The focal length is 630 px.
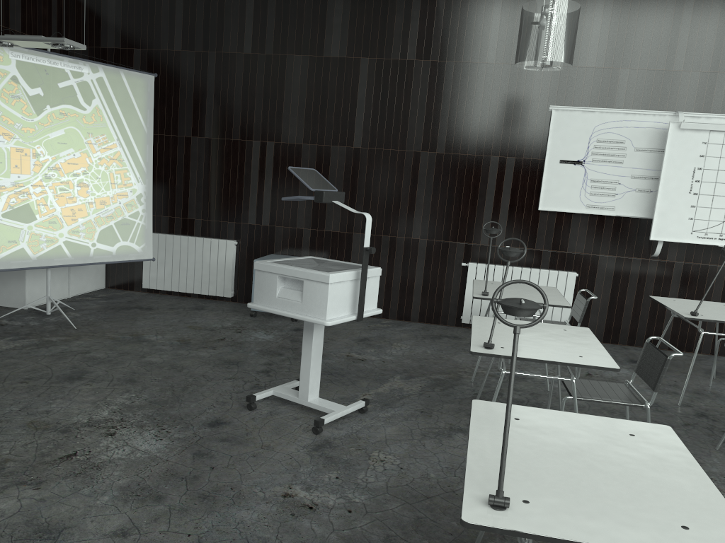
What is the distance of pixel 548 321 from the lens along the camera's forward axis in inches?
201

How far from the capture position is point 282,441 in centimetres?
343

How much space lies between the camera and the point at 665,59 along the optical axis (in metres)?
5.80

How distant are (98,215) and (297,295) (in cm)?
307

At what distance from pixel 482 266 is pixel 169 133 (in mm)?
3614

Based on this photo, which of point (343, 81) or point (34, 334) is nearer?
point (34, 334)

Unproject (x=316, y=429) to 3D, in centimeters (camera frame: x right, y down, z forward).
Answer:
(-26, 89, 354)

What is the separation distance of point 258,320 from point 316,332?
99.2 inches

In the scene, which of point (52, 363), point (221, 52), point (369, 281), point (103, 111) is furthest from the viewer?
point (221, 52)

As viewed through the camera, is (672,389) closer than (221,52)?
Yes

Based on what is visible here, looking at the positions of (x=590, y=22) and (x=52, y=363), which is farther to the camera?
(x=590, y=22)

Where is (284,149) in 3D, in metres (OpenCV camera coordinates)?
(-0.81, -1.28, 6.56)

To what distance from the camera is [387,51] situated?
626 centimetres

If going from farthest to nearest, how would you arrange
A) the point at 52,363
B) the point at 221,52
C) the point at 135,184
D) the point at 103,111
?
1. the point at 221,52
2. the point at 135,184
3. the point at 103,111
4. the point at 52,363

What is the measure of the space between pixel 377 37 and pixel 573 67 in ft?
6.28

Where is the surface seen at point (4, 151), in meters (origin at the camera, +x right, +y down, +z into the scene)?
(-2.85, -0.95, 4.99)

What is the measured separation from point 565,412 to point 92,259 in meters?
4.73

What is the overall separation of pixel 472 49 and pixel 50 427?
4907 millimetres

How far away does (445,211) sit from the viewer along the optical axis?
6.33 m

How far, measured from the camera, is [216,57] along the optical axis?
21.6 ft

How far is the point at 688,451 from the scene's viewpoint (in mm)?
2024

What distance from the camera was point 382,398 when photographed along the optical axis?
4.22 metres

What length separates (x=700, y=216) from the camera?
18.7 feet
